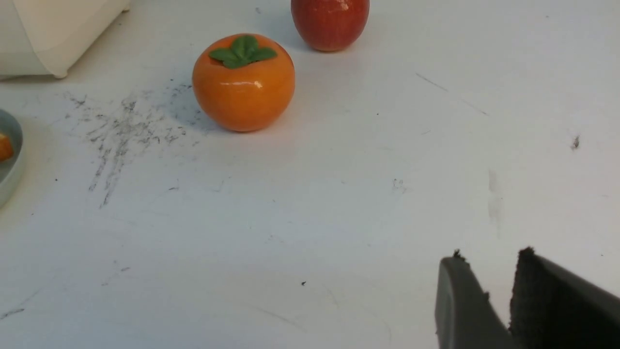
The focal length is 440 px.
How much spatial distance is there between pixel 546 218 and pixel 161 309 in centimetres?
24.9

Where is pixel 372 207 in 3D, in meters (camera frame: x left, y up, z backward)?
(-0.037, -0.017, -0.306)

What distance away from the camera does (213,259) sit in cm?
27.6

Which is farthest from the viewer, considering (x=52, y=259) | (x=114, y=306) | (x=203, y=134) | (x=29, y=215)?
(x=203, y=134)

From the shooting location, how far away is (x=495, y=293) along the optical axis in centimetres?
25.4

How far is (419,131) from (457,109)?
49 mm

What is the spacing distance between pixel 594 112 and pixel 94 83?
18.32 inches

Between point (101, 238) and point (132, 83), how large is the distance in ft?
0.661

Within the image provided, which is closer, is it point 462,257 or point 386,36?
point 462,257

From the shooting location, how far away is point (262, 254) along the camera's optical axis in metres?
0.278

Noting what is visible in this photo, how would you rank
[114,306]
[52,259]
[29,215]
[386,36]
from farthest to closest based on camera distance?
[386,36]
[29,215]
[52,259]
[114,306]

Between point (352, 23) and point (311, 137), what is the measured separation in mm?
149

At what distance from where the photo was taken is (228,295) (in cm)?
25.7

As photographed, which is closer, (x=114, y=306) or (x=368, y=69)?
(x=114, y=306)

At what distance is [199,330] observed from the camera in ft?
0.791

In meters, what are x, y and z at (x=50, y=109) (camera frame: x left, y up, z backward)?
(0.247, 0.067, -0.405)

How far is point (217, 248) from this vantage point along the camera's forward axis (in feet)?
0.928

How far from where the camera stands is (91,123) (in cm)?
38.7

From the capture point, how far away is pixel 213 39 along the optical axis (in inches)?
19.76

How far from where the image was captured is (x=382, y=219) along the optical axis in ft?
0.975

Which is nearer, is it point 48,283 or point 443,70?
point 48,283

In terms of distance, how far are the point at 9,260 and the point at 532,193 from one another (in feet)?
1.152

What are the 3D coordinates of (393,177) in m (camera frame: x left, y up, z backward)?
(-0.055, 0.004, -0.327)
